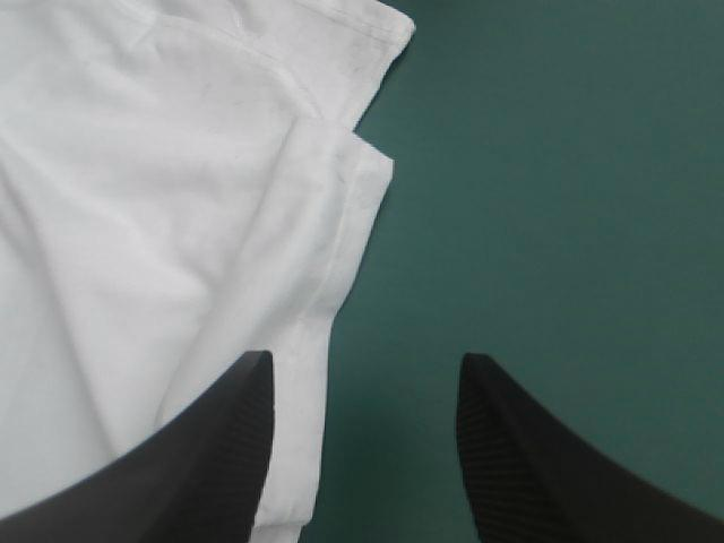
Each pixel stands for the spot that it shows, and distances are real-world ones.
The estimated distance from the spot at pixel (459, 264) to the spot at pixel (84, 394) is 19.8 cm.
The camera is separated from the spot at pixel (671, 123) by 32.3 cm.
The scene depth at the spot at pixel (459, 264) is 29.7 cm.
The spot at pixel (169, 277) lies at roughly 29.2 cm from the camera.
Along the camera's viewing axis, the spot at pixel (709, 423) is 27.2 cm out.
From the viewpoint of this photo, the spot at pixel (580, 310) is 29.0 cm away.
